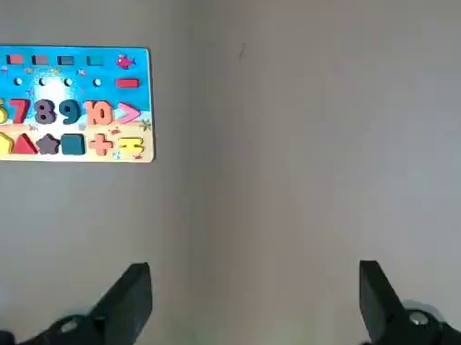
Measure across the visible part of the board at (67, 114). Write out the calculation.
Physical size ~ 17.8 cm
Opposite edges: (67, 160), (69, 46)
Size in pixels = sqrt((69 - 67)**2 + (160 - 46)**2) = 114 px
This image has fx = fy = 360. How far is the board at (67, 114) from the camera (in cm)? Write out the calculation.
Distance = focal length * physical size / size in pixels = 360 * 17.8 / 114 = 56.2 cm
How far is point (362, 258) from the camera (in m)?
0.600
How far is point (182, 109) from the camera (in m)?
0.555
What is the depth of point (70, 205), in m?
0.582
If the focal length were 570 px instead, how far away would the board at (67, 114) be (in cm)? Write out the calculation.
Distance = focal length * physical size / size in pixels = 570 * 17.8 / 114 = 89.0 cm
